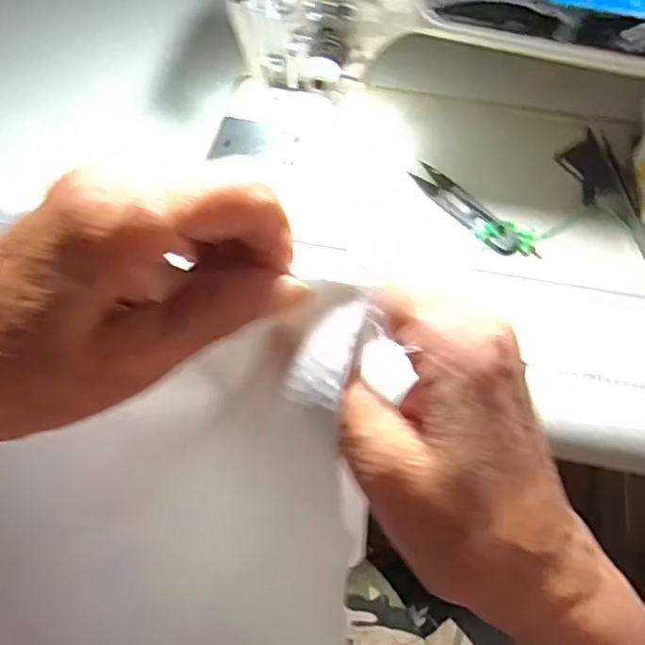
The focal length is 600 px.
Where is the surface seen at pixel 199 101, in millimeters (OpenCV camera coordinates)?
(-100, -180, 492)

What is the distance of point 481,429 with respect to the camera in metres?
0.173

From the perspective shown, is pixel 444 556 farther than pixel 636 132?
No

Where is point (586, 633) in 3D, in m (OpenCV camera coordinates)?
(0.080, 0.095, 0.184)

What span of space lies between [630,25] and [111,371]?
28.9 centimetres

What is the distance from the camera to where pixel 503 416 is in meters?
0.177

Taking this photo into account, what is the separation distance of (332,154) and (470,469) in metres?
0.340

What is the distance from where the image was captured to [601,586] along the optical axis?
0.629 feet

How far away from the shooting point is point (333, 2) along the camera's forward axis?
322 millimetres

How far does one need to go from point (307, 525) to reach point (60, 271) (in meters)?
0.113

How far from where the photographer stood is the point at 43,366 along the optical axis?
0.156 meters

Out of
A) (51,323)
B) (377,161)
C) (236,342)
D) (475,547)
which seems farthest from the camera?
(377,161)

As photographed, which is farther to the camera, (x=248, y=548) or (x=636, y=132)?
(x=636, y=132)

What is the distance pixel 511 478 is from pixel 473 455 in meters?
0.015

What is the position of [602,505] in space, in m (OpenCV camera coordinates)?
(0.434, 0.285, 0.936)

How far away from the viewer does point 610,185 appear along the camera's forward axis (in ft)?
1.446

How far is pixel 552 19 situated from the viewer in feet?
0.980

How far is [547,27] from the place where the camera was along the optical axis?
302mm

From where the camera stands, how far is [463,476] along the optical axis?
172 millimetres

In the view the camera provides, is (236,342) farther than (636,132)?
No

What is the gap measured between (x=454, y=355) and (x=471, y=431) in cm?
2.2

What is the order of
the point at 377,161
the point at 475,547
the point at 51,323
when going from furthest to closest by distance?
the point at 377,161
the point at 475,547
the point at 51,323

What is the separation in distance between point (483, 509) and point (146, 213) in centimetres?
12.3
